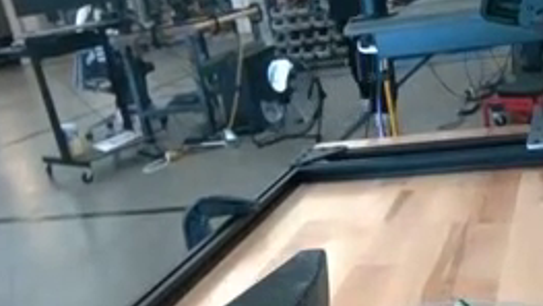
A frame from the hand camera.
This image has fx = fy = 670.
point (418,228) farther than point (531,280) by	0.10 metres
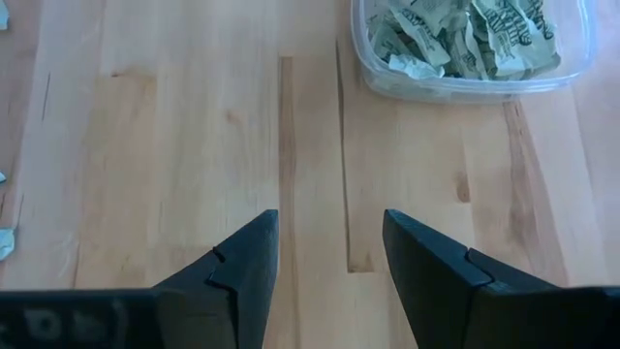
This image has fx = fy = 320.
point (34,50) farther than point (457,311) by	0.16 metres
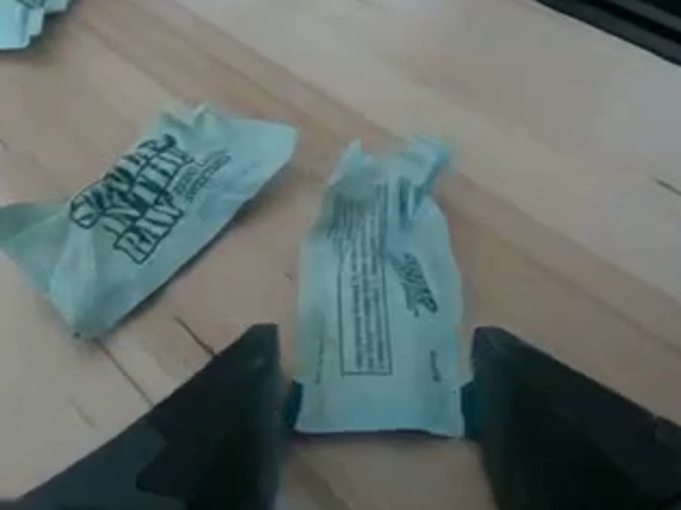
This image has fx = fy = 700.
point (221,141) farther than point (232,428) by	0.07 metres
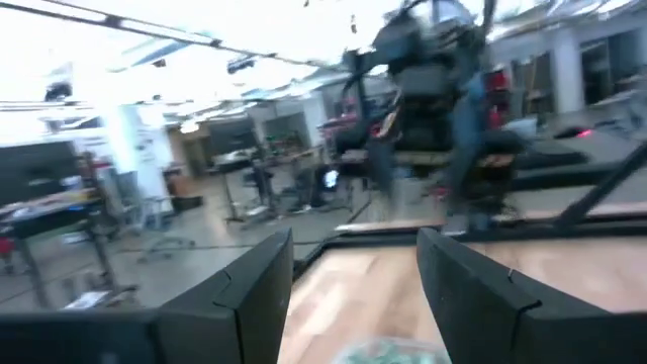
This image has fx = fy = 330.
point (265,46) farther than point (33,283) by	1.63 metres
